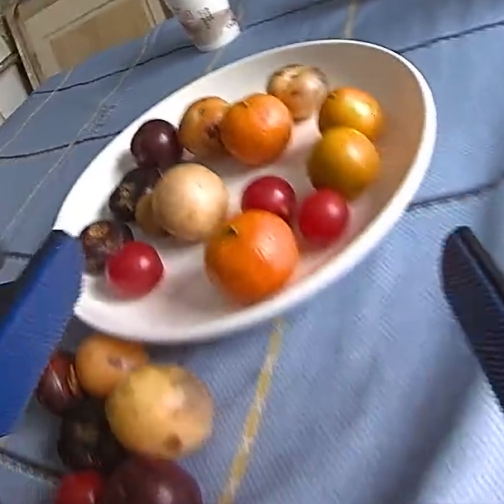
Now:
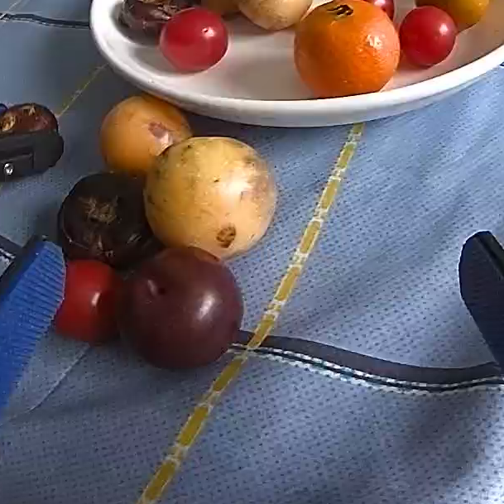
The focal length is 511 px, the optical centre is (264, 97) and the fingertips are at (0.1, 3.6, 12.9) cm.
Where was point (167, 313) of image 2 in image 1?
out of view
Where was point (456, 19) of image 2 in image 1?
[345, 192]
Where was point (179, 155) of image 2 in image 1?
[122, 390]
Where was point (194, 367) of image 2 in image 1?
out of view
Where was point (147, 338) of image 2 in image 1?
out of view
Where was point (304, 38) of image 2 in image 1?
[209, 260]
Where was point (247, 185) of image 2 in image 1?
[179, 403]
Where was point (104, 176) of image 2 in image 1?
[83, 404]
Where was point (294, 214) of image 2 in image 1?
[238, 407]
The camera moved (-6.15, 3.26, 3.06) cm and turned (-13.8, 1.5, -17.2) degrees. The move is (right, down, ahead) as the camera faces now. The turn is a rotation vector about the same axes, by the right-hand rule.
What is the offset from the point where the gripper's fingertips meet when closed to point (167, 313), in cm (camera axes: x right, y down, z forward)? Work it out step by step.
Same point in image 1: out of view, so can't triangulate
Estimated depth: about 13.5 cm
Right of the camera: about -2.8 cm
Down from the camera: about 6.2 cm
From the fingertips = (right, down, depth) - fingertips = (-2.8, 6.2, 13.5) - (0.1, 3.6, 12.9) = (-2.9, 2.6, 0.6) cm
Would closing now pinch that exact spot? no
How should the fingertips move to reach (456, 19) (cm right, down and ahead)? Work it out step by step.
Same point in image 1: (345, 192)
Lens distortion: too large to triangulate
Estimated depth: about 22.9 cm
Right of the camera: about 9.1 cm
Down from the camera: about -3.7 cm
From the fingertips = (right, down, depth) - fingertips = (9.1, -3.7, 22.9) - (0.1, 3.6, 12.9) = (9.0, -7.3, 10.0) cm
Would closing now pinch that exact spot? no
